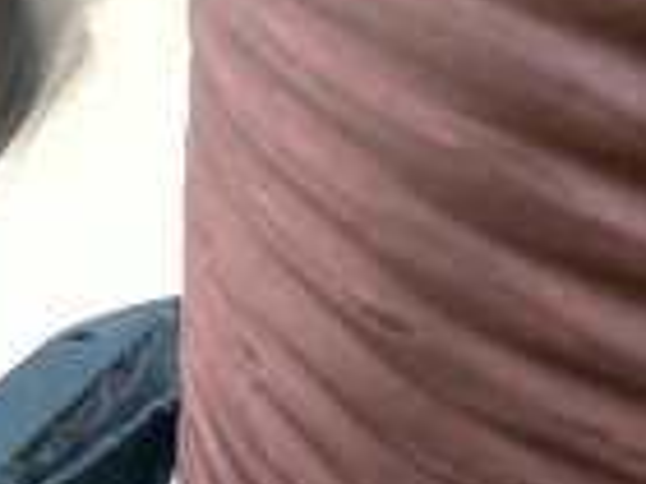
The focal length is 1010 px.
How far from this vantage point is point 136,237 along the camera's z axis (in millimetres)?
204

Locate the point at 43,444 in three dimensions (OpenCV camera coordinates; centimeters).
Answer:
(-1.9, 1.4, 7.4)

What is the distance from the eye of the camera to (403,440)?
0.047 m

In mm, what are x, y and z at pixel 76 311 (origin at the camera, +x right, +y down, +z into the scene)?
(-43, 13, 195)

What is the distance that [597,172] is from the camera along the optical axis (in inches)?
1.52

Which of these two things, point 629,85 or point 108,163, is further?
point 108,163

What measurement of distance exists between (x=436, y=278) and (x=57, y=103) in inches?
7.31

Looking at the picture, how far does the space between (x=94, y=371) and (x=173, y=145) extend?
13.8 cm

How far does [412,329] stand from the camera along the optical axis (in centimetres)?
4.5

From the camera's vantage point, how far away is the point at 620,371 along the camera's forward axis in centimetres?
4.0

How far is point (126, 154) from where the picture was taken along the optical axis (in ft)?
0.701

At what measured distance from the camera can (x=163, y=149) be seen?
21.5 cm

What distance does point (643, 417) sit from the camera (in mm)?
40

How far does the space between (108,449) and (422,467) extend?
0.037m

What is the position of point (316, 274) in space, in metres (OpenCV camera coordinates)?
(0.000, 0.002, 0.049)

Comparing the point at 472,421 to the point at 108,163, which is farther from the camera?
the point at 108,163

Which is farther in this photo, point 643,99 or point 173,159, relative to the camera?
point 173,159

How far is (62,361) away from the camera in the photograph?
84mm

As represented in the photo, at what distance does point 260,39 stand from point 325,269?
0.038ft

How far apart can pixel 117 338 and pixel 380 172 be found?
0.047 metres
